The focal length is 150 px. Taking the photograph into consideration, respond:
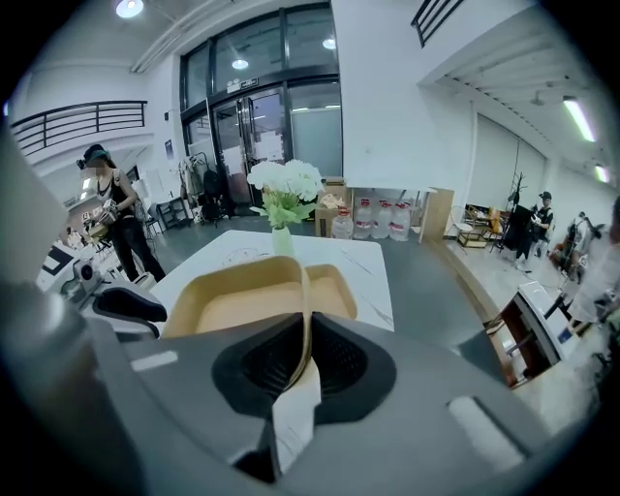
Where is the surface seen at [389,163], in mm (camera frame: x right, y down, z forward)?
(1270, -1250, 2003)

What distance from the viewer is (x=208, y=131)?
2.37 meters

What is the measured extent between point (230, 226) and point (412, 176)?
351.9cm

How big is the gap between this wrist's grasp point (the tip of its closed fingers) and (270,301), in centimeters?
5.0

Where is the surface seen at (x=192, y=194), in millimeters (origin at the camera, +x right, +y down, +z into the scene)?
(-2569, -1035, 2608)

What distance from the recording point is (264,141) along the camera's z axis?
2.42m

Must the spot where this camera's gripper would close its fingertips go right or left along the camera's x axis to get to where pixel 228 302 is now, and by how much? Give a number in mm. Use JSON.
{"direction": "left", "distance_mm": 89}

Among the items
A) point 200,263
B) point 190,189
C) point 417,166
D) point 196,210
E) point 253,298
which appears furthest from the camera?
point 196,210

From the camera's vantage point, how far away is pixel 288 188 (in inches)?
10.03

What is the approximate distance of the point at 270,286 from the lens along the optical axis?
14.9cm

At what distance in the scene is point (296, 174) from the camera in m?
0.25

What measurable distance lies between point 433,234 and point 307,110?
3185 mm

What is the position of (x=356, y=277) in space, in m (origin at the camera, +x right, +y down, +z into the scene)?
(0.124, 0.095, 0.372)

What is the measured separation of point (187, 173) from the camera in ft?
7.82

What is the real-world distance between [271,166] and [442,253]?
276.1 centimetres

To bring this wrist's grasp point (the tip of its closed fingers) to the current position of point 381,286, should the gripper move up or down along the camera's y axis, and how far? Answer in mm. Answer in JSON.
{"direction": "down", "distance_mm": 59}

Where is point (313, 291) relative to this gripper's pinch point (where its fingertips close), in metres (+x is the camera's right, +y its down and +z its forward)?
(0.015, 0.062, 0.224)

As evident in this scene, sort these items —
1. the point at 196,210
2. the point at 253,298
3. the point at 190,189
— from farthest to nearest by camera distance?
the point at 196,210
the point at 190,189
the point at 253,298

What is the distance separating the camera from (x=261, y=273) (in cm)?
14.4

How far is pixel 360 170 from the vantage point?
86.00 inches

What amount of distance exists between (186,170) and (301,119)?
255.4 cm

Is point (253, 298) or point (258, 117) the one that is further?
point (258, 117)

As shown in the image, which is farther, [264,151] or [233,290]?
[264,151]

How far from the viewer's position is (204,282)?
0.15 meters

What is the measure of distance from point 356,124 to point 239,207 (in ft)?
9.51

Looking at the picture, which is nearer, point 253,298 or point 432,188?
point 253,298

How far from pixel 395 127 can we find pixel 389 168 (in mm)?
657
